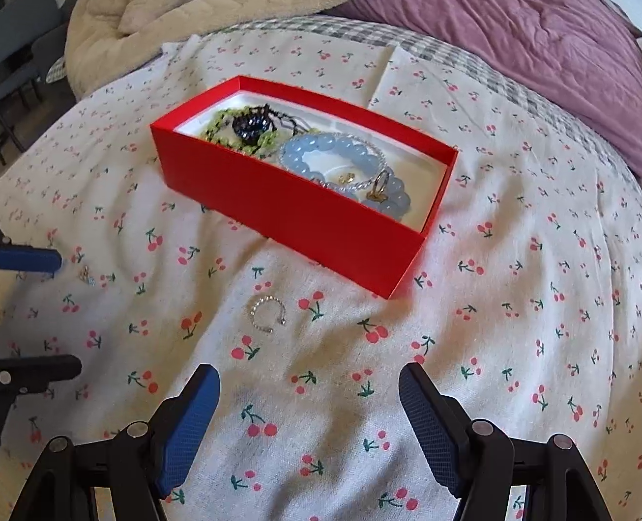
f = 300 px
Question: What's nearer the camera in this picture, pixel <154, 488> or pixel <77, 120>?
Answer: Pixel <154, 488>

Question: Camera distance of pixel <363, 385>? (in centimetres)
Answer: 13.5 cm

Question: Find the distance between pixel <527, 147> and the camera. (in centimetres)
Answer: 26.1 cm

